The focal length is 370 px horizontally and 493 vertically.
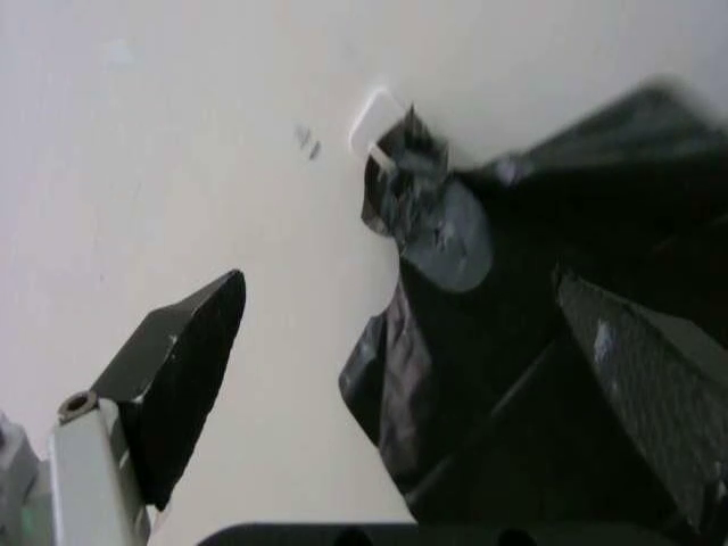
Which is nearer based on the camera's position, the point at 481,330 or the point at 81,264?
the point at 481,330

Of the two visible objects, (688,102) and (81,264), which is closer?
(688,102)

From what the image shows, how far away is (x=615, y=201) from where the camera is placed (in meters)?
0.229

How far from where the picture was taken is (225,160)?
1.242 feet

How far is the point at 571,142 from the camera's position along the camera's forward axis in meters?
0.238

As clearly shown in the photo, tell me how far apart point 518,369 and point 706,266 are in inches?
4.82

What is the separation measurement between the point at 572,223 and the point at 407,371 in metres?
0.151

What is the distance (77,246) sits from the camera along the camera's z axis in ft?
1.639

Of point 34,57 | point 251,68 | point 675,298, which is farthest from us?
point 34,57

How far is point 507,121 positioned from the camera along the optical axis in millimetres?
274

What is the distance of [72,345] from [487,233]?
0.615 m

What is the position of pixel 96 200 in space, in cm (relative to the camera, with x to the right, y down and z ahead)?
(-33.6, -7.2, 46.5)

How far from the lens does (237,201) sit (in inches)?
15.18

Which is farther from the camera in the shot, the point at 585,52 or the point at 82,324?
the point at 82,324

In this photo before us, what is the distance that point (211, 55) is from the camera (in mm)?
356

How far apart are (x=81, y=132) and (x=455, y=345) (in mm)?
475

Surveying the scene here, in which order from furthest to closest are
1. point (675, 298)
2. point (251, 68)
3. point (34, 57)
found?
point (34, 57)
point (251, 68)
point (675, 298)

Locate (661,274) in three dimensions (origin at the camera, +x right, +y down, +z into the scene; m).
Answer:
(0.189, -0.001, 0.230)

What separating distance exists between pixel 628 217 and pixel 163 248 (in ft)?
1.500

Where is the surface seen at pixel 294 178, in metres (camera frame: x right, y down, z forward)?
(-0.064, -0.070, 0.354)

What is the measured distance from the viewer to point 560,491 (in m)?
0.291

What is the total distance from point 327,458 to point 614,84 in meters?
0.374

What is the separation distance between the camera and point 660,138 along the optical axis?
213 mm
